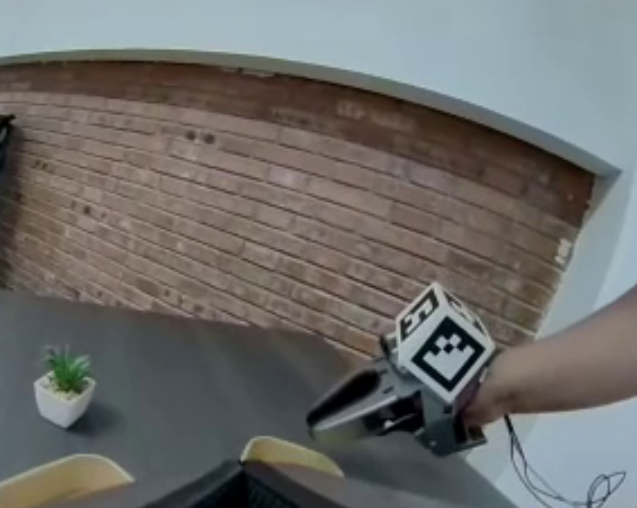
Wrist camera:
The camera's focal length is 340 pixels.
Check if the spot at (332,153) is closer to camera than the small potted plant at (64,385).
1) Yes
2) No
2
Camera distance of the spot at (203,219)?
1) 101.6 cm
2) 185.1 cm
1
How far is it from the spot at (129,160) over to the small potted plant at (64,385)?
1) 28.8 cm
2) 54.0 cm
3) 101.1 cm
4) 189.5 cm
3
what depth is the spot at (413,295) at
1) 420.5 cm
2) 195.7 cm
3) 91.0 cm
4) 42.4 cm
3
